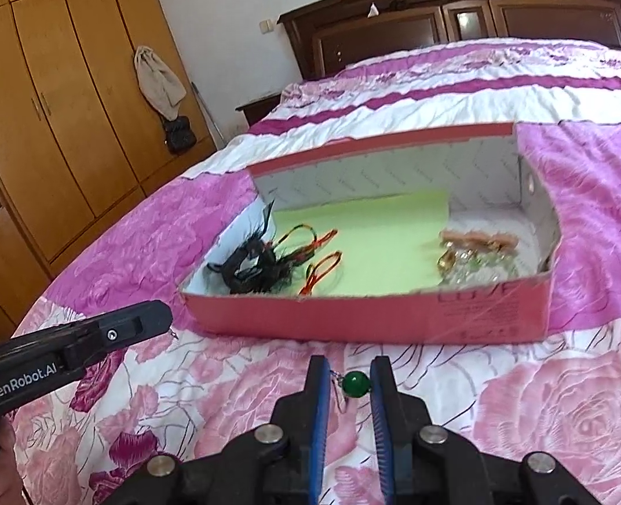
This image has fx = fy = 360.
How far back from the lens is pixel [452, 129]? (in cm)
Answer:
I'd estimate 26.5 cm.
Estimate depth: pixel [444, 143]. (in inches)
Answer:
It's about 10.8 in away.
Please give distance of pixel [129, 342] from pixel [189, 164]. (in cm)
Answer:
~238.2 cm
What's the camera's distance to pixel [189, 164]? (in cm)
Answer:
Estimated at 231.9 cm.
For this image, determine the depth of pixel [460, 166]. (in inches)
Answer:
Roughly 11.2 in.
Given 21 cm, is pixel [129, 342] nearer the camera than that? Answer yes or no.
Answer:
Yes.
